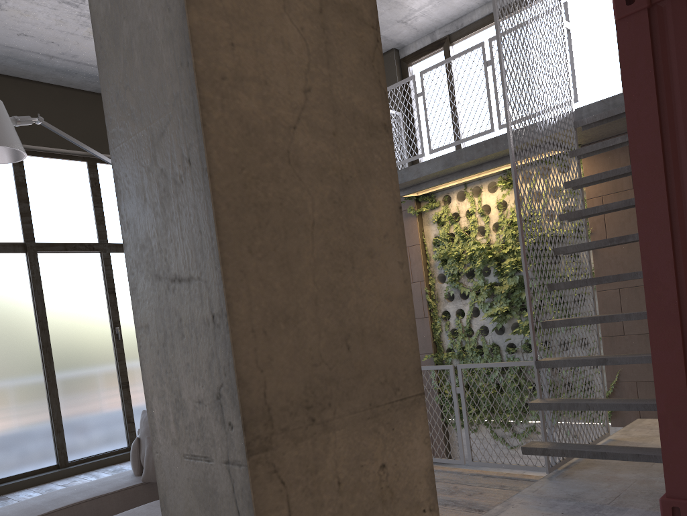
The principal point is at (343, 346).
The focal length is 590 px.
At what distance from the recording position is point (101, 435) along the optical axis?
8.14 meters

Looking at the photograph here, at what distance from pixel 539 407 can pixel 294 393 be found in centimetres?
368

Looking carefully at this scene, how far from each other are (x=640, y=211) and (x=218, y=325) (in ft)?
9.78

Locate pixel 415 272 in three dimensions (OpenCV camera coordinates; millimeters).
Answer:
(999, -1028, 8148)

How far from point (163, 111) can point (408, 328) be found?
0.68 meters

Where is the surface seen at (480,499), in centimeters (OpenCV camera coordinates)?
(109, 121, 466)

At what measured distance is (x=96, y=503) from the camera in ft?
14.7

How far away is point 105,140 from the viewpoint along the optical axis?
8.23m

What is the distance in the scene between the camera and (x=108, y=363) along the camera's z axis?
27.1 ft

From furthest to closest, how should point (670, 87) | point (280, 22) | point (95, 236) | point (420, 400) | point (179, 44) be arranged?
point (95, 236), point (670, 87), point (420, 400), point (280, 22), point (179, 44)

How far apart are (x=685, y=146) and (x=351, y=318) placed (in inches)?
109

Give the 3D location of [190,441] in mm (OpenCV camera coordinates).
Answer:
(-296, 182, 1135)

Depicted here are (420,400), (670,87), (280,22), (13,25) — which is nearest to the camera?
(280,22)

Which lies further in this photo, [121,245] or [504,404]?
[121,245]

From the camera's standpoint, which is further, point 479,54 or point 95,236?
point 95,236

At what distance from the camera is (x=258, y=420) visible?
1035 millimetres

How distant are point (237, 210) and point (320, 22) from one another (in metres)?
0.49

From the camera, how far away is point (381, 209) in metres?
1.32

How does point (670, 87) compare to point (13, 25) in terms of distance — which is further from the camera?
point (13, 25)

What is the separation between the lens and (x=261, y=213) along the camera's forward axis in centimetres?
107

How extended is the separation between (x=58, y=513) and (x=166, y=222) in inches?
154

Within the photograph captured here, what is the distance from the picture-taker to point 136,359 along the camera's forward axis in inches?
337

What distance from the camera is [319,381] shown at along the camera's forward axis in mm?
1145
